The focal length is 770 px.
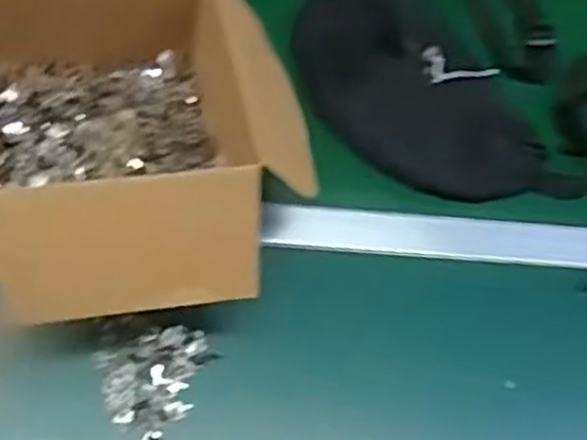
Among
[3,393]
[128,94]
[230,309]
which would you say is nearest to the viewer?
[3,393]

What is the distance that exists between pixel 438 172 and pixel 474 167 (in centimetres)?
3.1

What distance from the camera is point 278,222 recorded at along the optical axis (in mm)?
735

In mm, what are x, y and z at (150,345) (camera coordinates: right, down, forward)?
(-116, 103, 621)

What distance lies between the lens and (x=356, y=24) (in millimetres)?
829

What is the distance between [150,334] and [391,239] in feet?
0.847

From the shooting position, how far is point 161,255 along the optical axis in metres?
0.572

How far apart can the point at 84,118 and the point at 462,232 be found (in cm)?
37.1

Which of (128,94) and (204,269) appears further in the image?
(128,94)

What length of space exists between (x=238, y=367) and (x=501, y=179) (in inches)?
12.25

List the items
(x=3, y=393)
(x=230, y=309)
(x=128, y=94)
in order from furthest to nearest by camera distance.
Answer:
(x=128, y=94) → (x=230, y=309) → (x=3, y=393)

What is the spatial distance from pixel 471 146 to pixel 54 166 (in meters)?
0.385

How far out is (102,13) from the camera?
0.703 m

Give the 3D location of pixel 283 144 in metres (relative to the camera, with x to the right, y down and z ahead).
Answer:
(-0.010, -0.060, 0.645)

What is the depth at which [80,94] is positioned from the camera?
725 millimetres

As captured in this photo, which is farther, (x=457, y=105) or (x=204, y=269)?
(x=457, y=105)

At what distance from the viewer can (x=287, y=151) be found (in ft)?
2.125

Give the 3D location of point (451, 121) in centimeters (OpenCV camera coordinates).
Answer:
(14.1, -8.8, 78.1)

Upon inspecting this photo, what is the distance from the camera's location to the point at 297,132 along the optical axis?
67.4 centimetres

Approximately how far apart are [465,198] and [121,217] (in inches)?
14.14

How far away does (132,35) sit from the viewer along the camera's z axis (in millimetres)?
735

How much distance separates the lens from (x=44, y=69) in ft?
2.369

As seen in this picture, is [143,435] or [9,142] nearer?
[143,435]
